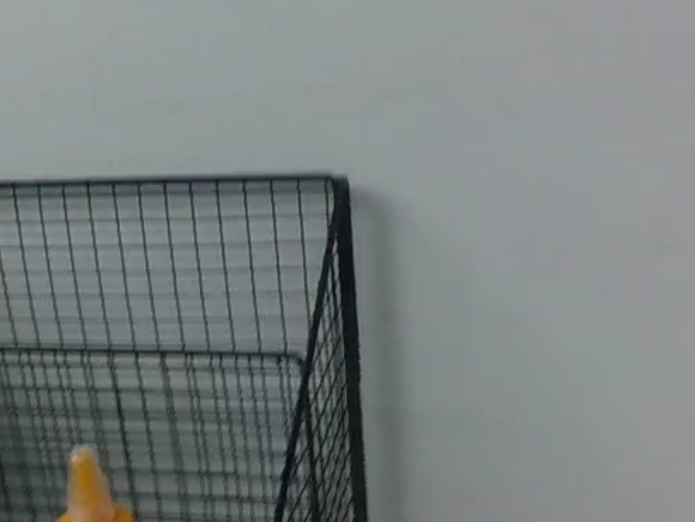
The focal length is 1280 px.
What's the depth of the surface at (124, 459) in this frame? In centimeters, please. 69.0 cm.
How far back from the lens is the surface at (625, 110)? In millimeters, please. 554 mm.
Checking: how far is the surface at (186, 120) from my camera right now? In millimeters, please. 588 mm.
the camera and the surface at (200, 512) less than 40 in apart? Yes.
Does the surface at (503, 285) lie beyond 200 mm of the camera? Yes.
